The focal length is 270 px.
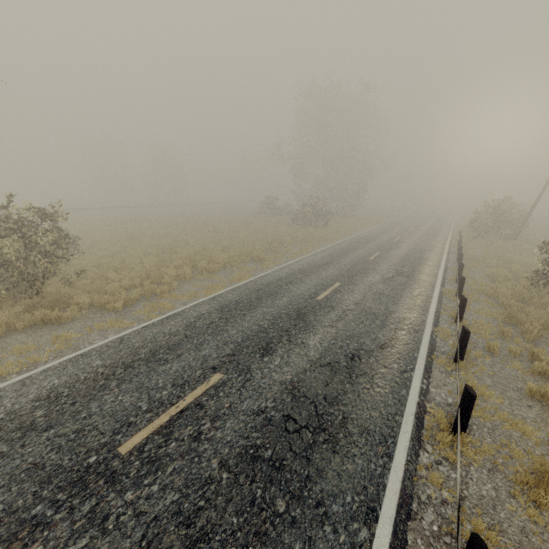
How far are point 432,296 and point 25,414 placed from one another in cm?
1254

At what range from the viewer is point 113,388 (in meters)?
5.56

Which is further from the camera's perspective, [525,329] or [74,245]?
[74,245]

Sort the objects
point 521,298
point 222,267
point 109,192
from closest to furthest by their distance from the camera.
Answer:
1. point 521,298
2. point 222,267
3. point 109,192

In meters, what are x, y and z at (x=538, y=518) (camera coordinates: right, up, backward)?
(3.54, -3.27, -3.68)

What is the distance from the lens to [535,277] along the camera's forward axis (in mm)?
11047

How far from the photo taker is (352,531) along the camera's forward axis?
340 centimetres

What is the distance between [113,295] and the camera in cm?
1077

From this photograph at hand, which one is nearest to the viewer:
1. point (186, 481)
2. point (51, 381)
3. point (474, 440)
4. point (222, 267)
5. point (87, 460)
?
point (186, 481)

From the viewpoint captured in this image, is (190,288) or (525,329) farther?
(190,288)

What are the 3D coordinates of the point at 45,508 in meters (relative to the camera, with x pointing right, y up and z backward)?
(-2.89, -2.96, -3.47)

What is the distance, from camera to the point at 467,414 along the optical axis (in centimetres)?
472

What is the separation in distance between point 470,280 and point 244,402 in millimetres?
13391

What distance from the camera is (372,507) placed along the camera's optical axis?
3.68 meters

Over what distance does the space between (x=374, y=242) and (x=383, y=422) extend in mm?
18015

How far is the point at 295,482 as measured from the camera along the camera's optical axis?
3.91m

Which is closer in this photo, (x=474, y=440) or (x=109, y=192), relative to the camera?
(x=474, y=440)

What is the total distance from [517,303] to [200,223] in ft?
86.9

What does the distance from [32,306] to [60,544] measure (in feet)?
28.1

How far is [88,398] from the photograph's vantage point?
5289 millimetres

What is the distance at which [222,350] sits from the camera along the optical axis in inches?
271

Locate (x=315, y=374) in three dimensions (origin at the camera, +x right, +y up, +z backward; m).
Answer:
(0.91, -2.23, -6.12)
